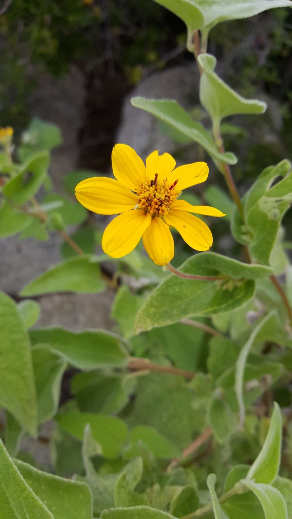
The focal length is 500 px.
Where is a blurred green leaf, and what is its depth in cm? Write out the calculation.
Position in the image: (199, 292)
Opposite edges: (136, 316), (265, 266)
Span in pixels = sqrt((265 - 136)**2 + (316 - 266)**2) = 138 px
Real span ~ 3.9 cm
Depth = focal length * real span / span in pixels = 500 * 3.9 / 138 = 14.1 cm
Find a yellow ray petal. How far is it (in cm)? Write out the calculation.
Position in the image: (105, 196)
Opposite edges: (75, 189), (137, 202)
Span in pixels = sqrt((137 - 75)**2 + (202 - 189)**2) = 63 px
Real span ~ 1.5 cm
Depth = focal length * real span / span in pixels = 500 * 1.5 / 63 = 11.9 cm
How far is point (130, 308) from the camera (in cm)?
21.3
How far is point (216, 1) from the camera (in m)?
0.142
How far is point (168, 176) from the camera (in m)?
0.132
